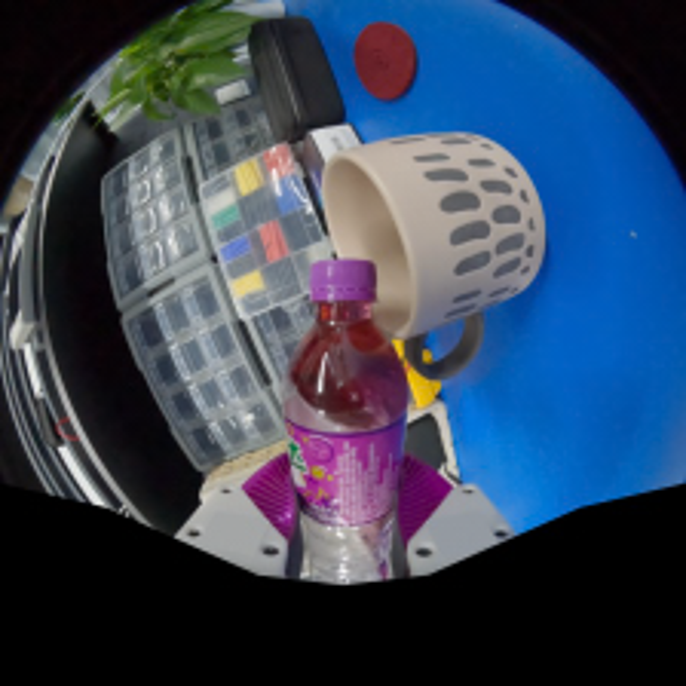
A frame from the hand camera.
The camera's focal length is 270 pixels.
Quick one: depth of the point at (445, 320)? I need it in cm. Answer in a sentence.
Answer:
Measured from the camera, the point at (445, 320) is 11.0 centimeters away.
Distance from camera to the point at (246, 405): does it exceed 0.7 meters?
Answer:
no
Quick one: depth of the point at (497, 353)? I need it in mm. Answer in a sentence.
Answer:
From the viewpoint of this photo, the point at (497, 353) is 186 millimeters away.
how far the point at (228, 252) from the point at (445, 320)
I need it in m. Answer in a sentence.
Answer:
The Euclidean distance from the point at (228, 252) to the point at (445, 320) measures 0.275 meters.
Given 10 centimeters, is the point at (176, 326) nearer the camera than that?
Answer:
no
